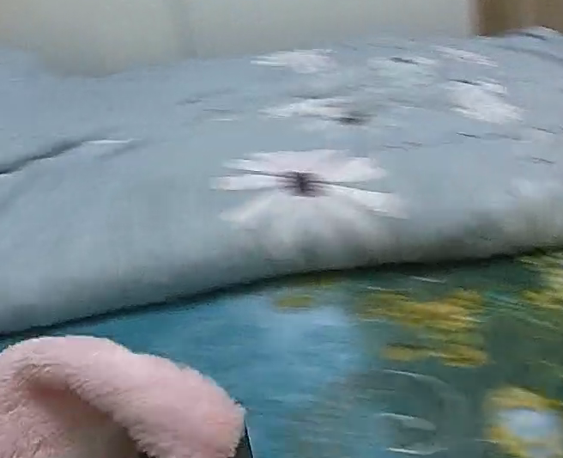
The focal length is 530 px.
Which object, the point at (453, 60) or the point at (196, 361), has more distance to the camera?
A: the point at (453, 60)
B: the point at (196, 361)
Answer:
A
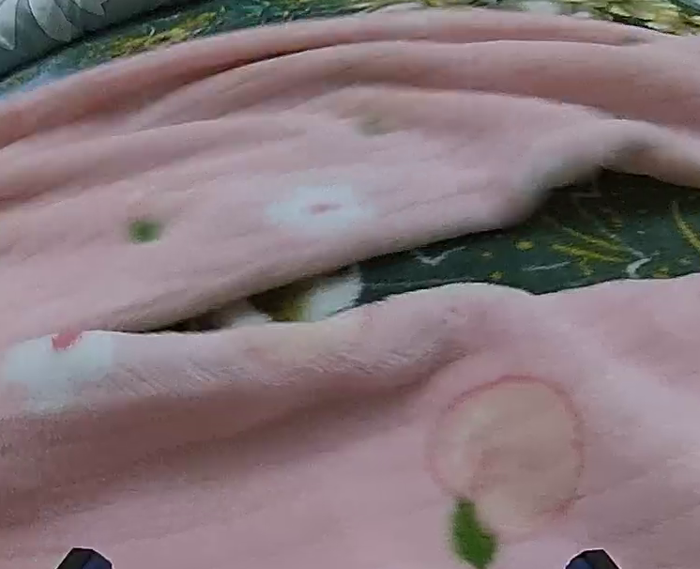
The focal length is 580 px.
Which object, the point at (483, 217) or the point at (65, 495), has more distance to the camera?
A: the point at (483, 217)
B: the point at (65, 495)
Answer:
A
